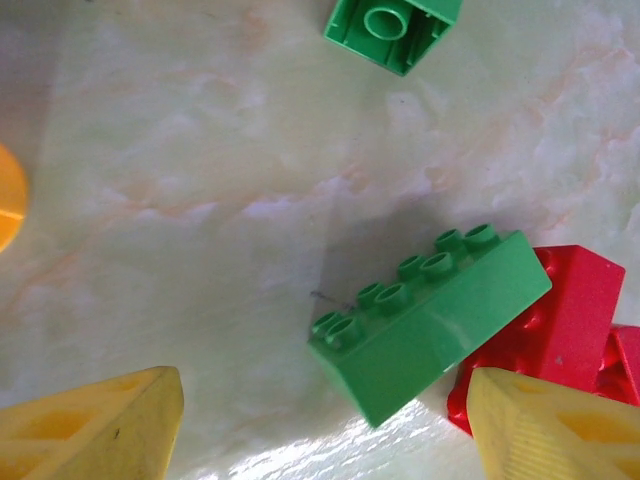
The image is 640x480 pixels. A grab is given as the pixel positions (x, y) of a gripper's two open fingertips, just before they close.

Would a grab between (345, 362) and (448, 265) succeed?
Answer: No

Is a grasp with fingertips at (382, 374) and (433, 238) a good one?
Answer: No

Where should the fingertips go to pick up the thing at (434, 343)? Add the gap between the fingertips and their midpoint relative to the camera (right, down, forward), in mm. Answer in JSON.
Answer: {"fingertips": [[336, 212], [458, 404]], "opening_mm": 73, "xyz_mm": [25, 22, 122]}

